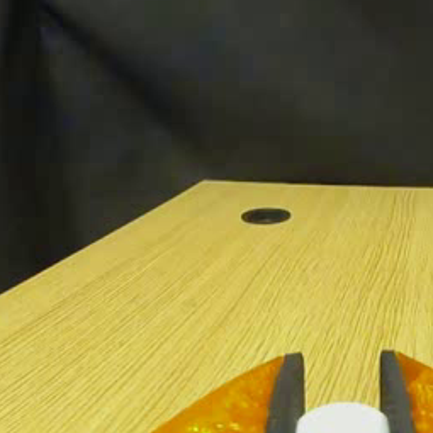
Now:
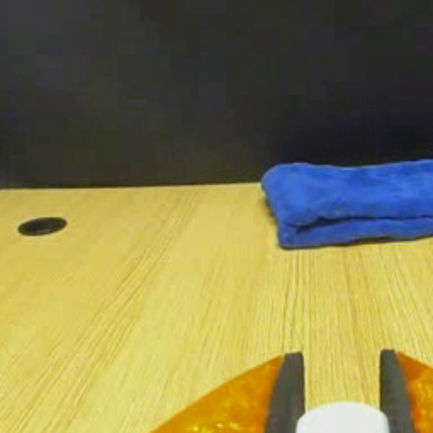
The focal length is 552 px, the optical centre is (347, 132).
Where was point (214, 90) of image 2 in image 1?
out of view
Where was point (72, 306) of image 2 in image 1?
[330, 291]
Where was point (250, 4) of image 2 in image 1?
out of view
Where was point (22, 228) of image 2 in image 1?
[246, 217]
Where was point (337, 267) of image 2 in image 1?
out of view
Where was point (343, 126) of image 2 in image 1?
out of view
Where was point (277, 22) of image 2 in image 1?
out of view
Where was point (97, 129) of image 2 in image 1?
[318, 128]
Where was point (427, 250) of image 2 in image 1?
out of view
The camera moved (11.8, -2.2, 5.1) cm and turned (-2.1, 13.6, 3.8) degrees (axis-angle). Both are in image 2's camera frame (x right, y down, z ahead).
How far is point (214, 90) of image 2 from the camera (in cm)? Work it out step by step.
In image 1: out of view, so can't triangulate
Estimated depth ~ 70.6 cm
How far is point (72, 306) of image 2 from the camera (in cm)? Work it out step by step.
In image 1: (330, 291)
Lens distortion: too large to triangulate
Estimated depth ~ 40.4 cm
